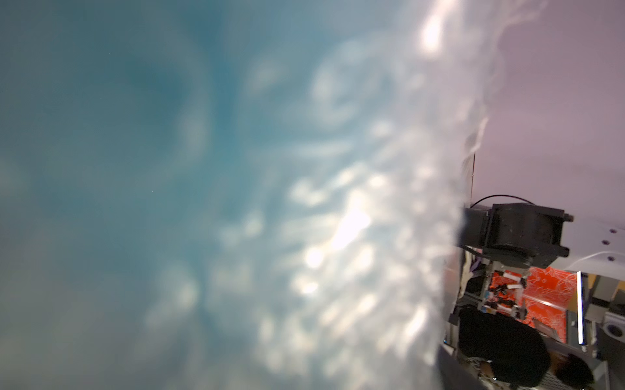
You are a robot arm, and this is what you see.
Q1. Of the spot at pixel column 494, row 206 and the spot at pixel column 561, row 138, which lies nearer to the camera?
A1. spot at pixel column 494, row 206

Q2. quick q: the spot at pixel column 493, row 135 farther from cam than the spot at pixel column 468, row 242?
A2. Yes

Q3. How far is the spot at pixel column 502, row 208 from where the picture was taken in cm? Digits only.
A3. 34.5

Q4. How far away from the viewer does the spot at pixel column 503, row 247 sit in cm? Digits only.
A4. 33.3

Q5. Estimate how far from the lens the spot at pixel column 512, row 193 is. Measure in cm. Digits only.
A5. 60.4

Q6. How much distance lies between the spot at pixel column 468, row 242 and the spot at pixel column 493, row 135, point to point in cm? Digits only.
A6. 31.5

